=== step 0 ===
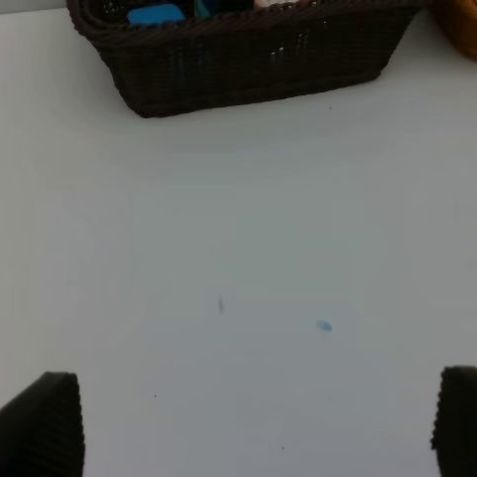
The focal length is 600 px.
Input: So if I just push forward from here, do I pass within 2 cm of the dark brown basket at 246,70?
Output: Yes.
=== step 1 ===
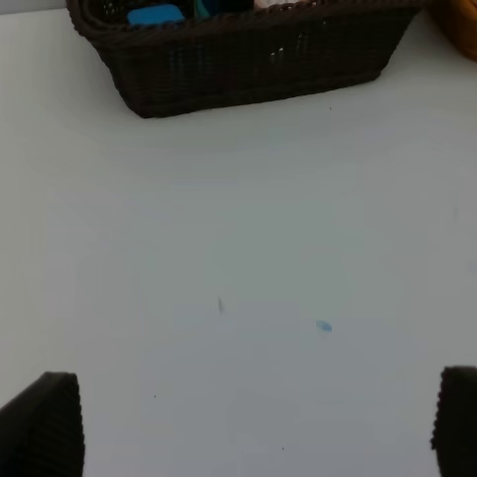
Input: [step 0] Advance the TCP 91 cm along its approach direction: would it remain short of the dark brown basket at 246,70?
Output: No.
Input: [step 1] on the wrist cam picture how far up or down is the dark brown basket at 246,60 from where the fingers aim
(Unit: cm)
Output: Estimate: 1.8 cm up.
